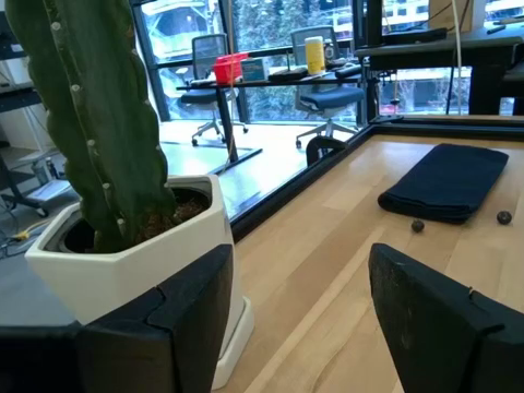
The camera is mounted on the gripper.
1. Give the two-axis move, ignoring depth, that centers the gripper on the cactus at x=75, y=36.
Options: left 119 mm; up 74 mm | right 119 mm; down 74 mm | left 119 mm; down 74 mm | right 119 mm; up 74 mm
left 119 mm; up 74 mm
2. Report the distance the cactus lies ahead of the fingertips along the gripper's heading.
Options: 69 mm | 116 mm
116 mm
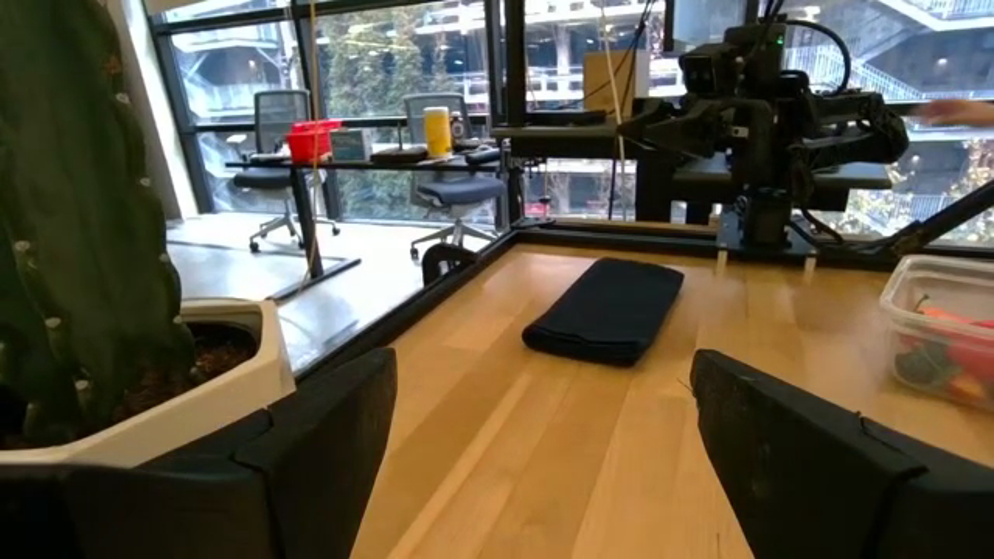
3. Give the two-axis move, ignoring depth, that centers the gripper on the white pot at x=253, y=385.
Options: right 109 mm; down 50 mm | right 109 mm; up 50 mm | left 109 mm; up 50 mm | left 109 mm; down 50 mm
left 109 mm; down 50 mm
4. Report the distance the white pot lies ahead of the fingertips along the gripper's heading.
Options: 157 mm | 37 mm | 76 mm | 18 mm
76 mm
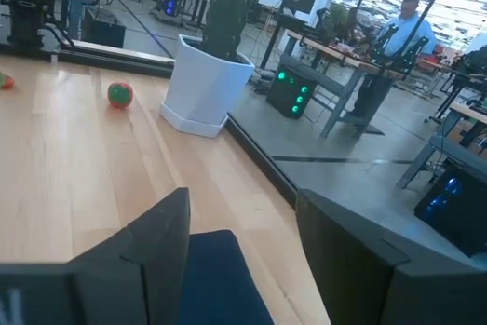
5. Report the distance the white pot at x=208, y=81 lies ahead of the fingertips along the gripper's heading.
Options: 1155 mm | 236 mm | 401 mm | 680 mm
401 mm
